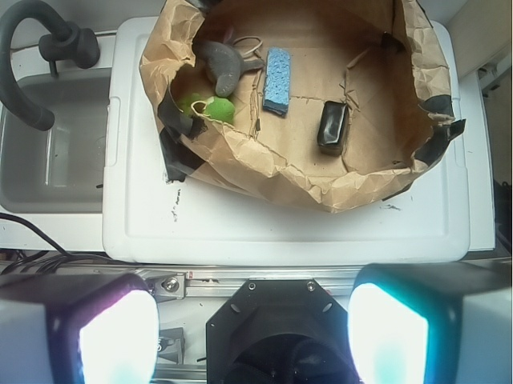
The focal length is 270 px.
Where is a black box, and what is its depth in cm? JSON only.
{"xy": [333, 127], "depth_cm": 25.1}
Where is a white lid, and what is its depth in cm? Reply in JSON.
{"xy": [280, 225], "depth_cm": 28.4}
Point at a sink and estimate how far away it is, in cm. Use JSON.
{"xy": [48, 160], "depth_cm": 30.9}
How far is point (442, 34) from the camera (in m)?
0.289
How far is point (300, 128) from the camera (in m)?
0.295
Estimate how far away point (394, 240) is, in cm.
28.0
